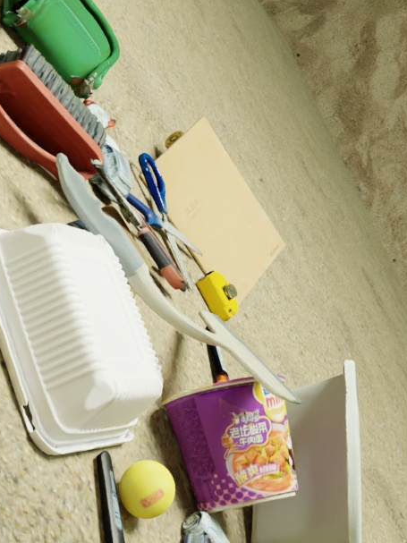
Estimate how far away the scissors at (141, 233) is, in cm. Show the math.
Opposite edges: (93, 161), (183, 290)
Actual size across the line of sight ≈ 15.1 cm
Size in pixels = √((183 − 93)² + (290 − 161)²) = 157 px
Focal length ≈ 820 px
Depth = focal length × actual size ÷ size in pixels = 820 × 15.1 ÷ 157 = 78.9 cm
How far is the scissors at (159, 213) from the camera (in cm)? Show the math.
Opposite edges: (140, 154), (186, 291)
Actual size across the line of sight ≈ 16.5 cm
Size in pixels = √((186 − 140)² + (291 − 154)²) = 145 px
Depth = focal length × actual size ÷ size in pixels = 820 × 16.5 ÷ 145 = 93.3 cm
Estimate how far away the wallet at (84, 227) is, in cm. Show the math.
Opposite edges: (70, 221), (139, 295)
Actual size across the line of sight ≈ 9.2 cm
Size in pixels = √((139 − 70)² + (295 − 221)²) = 101 px
Depth = focal length × actual size ÷ size in pixels = 820 × 9.2 ÷ 101 = 74.7 cm
